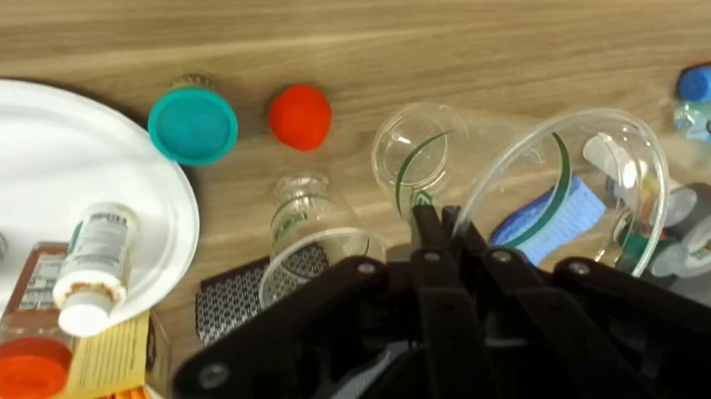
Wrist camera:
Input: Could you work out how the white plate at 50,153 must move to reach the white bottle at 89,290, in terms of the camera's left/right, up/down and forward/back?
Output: 1.8 inches to the right, 3.3 inches down, 1.2 inches back
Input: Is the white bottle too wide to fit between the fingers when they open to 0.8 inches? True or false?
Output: true
